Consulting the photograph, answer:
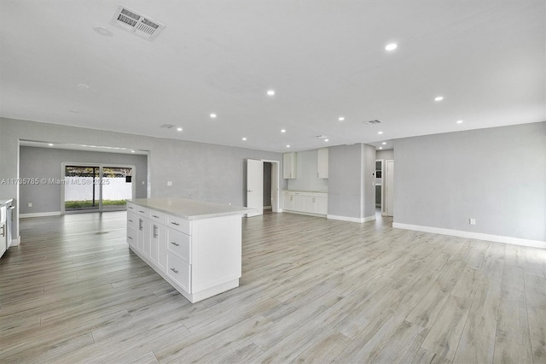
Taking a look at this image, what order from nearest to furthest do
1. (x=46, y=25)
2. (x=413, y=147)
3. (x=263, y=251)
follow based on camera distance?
(x=46, y=25), (x=263, y=251), (x=413, y=147)

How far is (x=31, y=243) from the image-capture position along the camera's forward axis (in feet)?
15.9

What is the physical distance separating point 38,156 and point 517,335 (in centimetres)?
1209

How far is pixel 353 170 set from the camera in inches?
309

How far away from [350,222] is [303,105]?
4892 mm

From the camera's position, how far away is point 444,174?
5.96m

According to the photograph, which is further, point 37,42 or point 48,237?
point 48,237

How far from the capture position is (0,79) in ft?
9.64

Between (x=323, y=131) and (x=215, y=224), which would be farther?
(x=323, y=131)

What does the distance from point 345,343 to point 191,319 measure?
137 cm

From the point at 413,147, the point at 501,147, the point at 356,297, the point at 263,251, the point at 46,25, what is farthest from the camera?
the point at 413,147

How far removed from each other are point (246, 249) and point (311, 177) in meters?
5.59

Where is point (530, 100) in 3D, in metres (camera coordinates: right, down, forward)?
(3.74, -1.18, 3.56)

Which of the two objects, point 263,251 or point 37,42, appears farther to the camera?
point 263,251

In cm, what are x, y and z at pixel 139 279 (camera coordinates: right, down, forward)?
(-170, 124, 312)

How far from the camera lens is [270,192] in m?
11.5

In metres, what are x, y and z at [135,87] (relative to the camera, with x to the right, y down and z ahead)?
(-1.80, -1.23, 3.21)

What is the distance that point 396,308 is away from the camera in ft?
8.12

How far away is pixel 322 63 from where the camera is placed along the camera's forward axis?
2.54m

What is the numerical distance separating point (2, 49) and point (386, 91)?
13.6ft

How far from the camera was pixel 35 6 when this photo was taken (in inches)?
67.2

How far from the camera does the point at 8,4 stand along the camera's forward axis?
5.56 feet

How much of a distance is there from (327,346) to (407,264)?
2.50m
